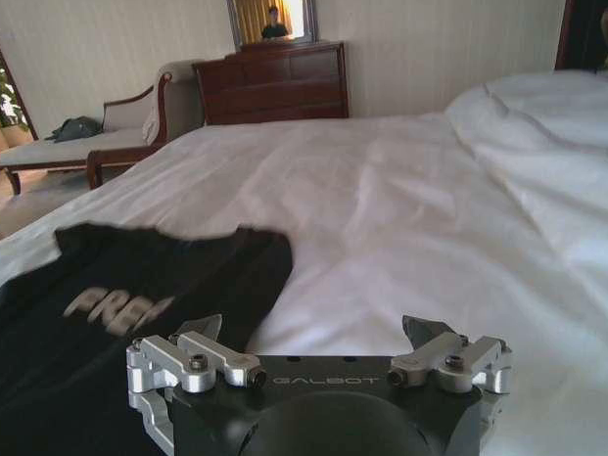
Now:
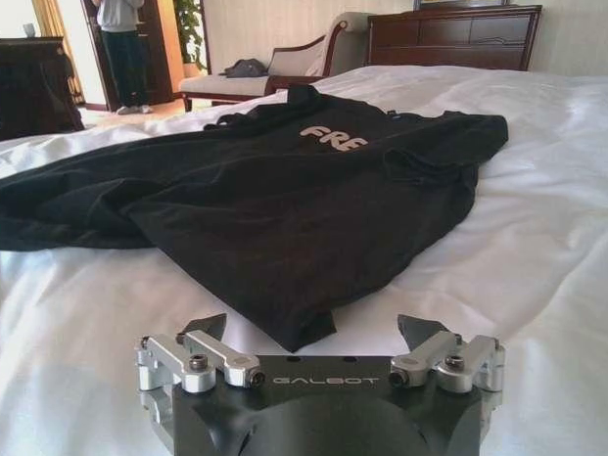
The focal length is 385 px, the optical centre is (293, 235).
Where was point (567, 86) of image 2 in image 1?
[363, 145]
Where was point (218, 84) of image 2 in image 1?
[46, 152]
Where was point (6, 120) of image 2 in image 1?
out of view
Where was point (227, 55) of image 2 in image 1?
[52, 115]
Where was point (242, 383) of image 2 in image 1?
moved
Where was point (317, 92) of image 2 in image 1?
[96, 228]
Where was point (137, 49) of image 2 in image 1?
out of view
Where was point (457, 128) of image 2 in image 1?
[240, 266]
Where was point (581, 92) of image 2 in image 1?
[371, 158]
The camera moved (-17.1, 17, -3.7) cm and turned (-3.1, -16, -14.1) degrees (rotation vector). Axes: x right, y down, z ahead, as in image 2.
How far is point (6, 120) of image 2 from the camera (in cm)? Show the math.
In image 1: out of view, so can't triangulate
Depth by eye ≈ 273.0 cm
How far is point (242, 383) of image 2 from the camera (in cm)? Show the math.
In image 1: it moved, so can't triangulate
Depth by eye ≈ 12.5 cm
